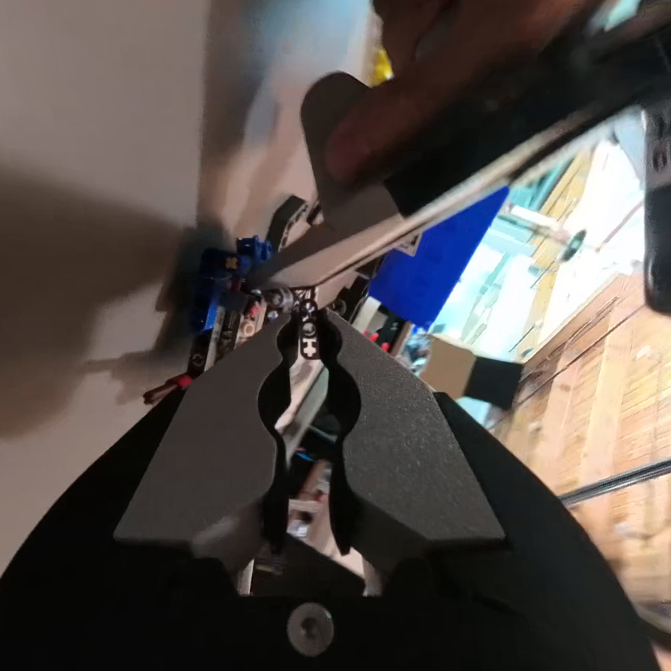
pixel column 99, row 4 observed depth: 79 millimeters
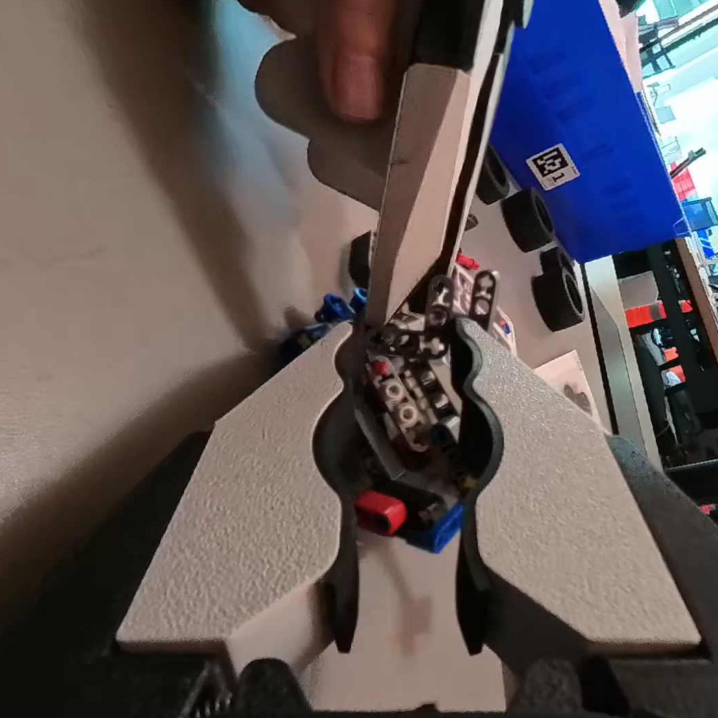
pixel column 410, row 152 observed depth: 134 millimeters
